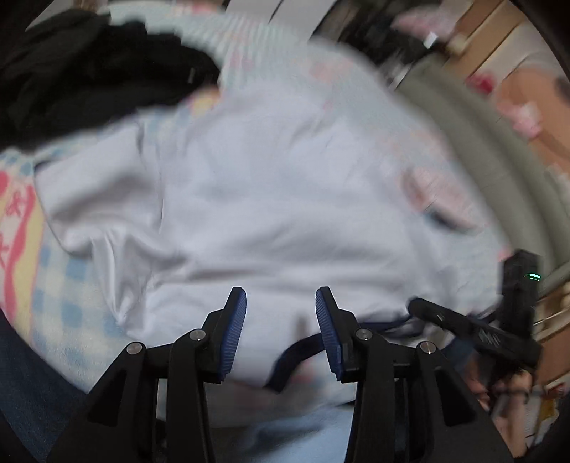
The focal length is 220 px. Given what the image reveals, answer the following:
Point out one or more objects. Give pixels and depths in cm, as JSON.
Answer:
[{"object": "white garment", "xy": [278, 199], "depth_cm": 20.0}]

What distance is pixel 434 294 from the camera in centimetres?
26.4

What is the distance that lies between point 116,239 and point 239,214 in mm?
93

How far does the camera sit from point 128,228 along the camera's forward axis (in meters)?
0.11

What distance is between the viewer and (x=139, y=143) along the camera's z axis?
160 millimetres

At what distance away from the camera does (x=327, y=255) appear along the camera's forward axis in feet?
0.62

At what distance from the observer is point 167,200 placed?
14.5 centimetres

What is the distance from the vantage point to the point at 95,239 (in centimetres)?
9.7

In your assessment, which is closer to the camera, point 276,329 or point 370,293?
point 276,329

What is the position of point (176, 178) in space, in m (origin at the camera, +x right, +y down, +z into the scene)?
(-0.083, -0.046, 0.160)

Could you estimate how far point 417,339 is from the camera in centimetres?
19.7

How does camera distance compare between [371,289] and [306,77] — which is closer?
[371,289]

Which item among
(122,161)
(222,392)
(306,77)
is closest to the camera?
(222,392)

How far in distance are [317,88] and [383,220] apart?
43.6 centimetres

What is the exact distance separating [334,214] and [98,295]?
21.4 centimetres

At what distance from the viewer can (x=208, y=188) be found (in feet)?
0.56

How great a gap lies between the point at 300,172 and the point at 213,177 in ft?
0.35

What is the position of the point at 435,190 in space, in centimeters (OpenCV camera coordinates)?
(38.4, -11.3, 43.5)
